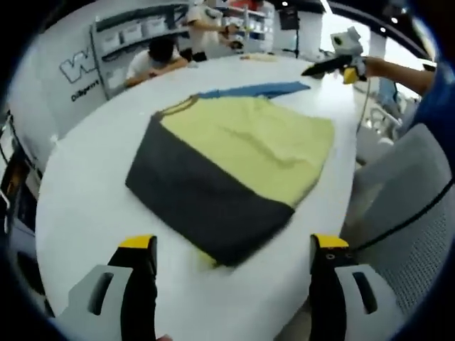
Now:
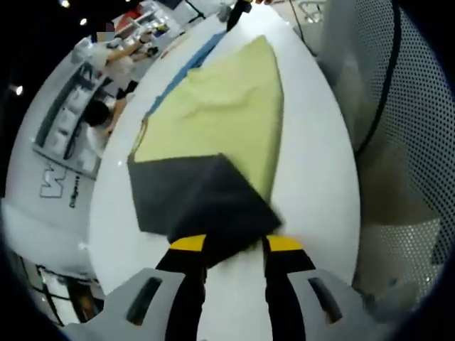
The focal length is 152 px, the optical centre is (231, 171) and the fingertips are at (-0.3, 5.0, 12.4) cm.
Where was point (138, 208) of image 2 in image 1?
[136, 165]
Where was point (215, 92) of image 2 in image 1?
[270, 133]
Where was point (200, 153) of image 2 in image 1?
[228, 171]
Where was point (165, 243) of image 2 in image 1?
[139, 217]
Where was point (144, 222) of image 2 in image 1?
[134, 181]
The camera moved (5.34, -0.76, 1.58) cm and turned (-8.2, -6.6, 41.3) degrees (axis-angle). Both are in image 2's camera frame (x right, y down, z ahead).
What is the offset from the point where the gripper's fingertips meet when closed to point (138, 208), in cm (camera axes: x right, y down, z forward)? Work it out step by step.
Same point in image 1: (136, 165)
Lens distortion: too large to triangulate
Depth ≈ 24.6 cm
Right of the camera ≈ -17.7 cm
Down from the camera ≈ 7.2 cm
From the fingertips = (right, down, depth) − fingertips = (-17.7, 7.2, 24.6) − (-0.3, 5.0, 12.4) = (-17.4, 2.2, 12.2) cm
Between the fingers? no
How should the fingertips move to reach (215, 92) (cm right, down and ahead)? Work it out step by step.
Same point in image 1: (270, 133)
Lens distortion: too large to triangulate
Depth ≈ 25.1 cm
Right of the camera ≈ -3.0 cm
Down from the camera ≈ -14.4 cm
From the fingertips = (right, down, depth) − fingertips = (-3.0, -14.4, 25.1) − (-0.3, 5.0, 12.4) = (-2.7, -19.4, 12.7) cm
Between the fingers? no
